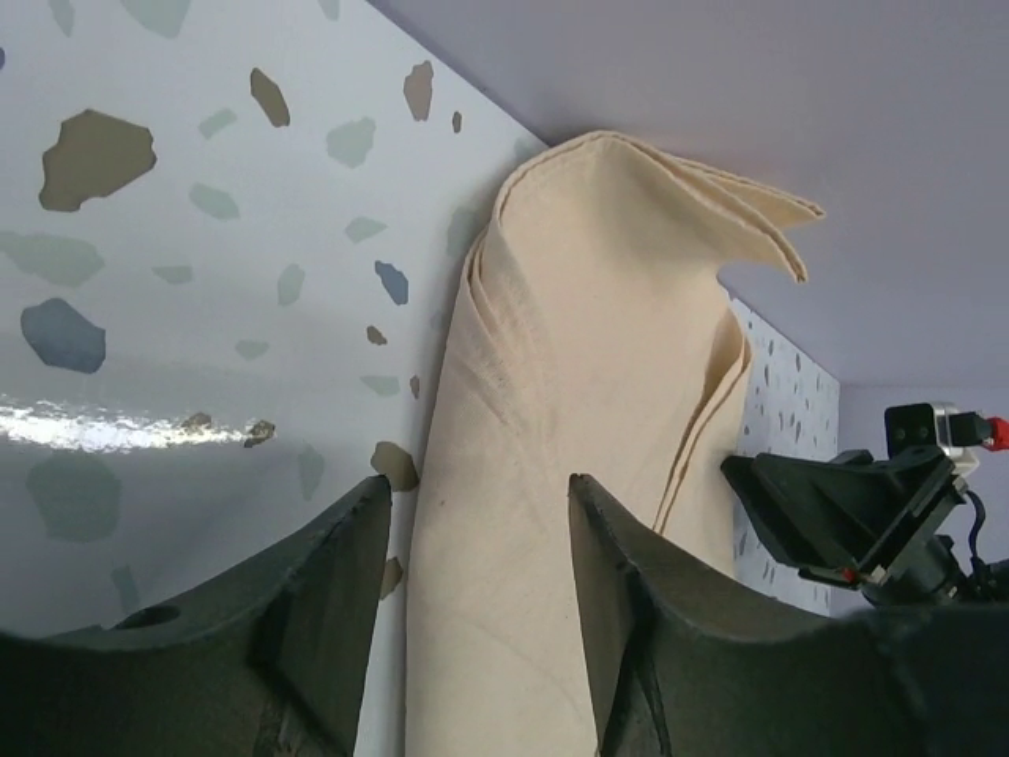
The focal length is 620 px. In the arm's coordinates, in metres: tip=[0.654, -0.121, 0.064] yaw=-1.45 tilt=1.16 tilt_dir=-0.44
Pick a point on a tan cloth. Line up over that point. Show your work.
Tan cloth: at (596, 358)
Where the gripper would land: (363, 473)
Offset right in the image ≈ 0.127 m
Offset up in the image ≈ 0.042 m
Image right, in the arm's axes = (cos(yaw), sin(yaw)) = (cos(-1.45), sin(-1.45)) = (0.121, -0.993)
Image up, in the arm's axes = (-sin(yaw), cos(yaw)) = (0.993, 0.121)
Move = offset right × image right + offset up × image up = 0.127 × (0.121, -0.993) + 0.042 × (0.993, 0.121) = (0.057, -0.121) m
New position = tip + move = (0.654, -0.121) + (0.057, -0.121) = (0.711, -0.242) m
Distance to move = √(0.057² + (-0.121)²) = 0.134 m
Lined up before moving (within 0.02 m)? 0.134 ≥ 0.02, so no
